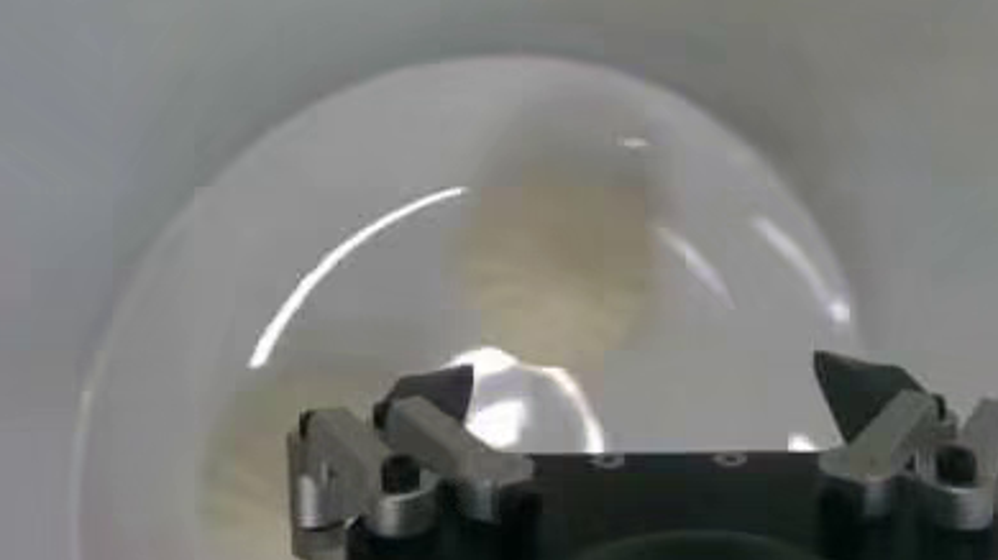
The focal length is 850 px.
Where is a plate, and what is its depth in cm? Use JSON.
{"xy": [300, 295], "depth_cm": 32.1}
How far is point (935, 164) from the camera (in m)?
0.413
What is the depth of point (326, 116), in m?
0.309
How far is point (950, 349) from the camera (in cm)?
41.5
